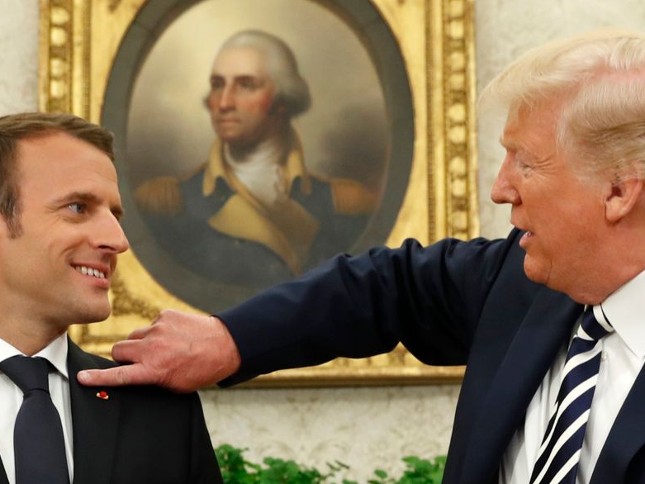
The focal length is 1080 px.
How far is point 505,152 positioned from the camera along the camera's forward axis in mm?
3950

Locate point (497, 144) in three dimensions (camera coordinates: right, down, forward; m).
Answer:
(0.65, -0.36, 4.02)

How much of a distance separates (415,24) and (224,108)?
0.77 meters

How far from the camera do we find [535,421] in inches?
83.9

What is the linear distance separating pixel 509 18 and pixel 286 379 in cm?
158

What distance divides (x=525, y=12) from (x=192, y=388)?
91.4 inches

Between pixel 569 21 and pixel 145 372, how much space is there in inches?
95.7

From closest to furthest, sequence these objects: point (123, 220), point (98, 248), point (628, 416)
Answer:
point (628, 416) → point (98, 248) → point (123, 220)

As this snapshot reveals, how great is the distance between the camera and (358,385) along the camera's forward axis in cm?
389

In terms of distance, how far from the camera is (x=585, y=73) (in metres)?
2.06

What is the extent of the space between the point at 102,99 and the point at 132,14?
13.2 inches

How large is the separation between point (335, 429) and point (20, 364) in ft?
6.38

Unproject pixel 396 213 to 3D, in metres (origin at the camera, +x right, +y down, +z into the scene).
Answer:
(0.27, -0.10, 3.90)

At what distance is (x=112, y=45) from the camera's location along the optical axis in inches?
154

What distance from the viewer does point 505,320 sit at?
2316 millimetres

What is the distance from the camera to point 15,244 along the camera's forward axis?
7.33 ft

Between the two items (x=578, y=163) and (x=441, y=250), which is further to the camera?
(x=441, y=250)

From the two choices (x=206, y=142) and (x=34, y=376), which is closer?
(x=34, y=376)

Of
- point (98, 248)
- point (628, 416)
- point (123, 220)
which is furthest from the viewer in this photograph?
point (123, 220)

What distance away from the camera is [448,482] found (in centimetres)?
223

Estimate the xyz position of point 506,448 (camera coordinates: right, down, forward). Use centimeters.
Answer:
(37, 41, 214)

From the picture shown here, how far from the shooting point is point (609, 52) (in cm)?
207

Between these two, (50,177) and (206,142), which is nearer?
(50,177)
